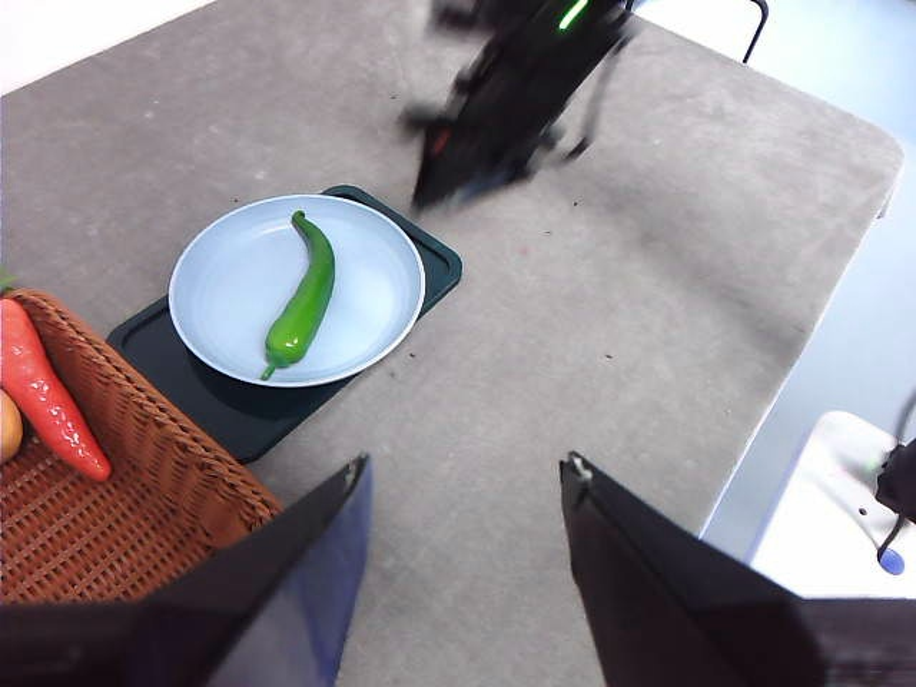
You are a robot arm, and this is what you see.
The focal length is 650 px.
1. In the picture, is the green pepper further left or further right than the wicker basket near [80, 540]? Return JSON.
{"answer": "right"}
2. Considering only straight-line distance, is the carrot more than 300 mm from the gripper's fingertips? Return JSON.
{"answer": true}
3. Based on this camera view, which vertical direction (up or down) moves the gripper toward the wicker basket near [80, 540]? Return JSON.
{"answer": "down"}
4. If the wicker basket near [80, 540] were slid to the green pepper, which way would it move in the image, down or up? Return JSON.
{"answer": "up"}
